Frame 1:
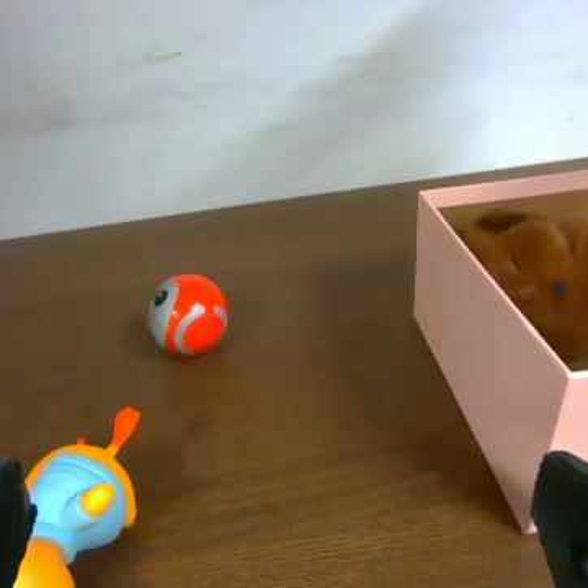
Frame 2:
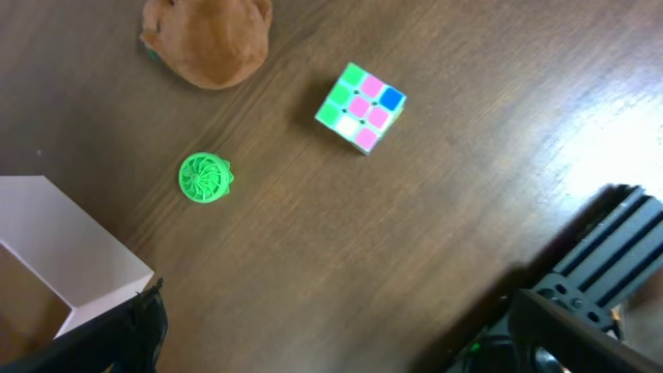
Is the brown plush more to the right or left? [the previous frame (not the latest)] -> Right.
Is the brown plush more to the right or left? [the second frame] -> Left.
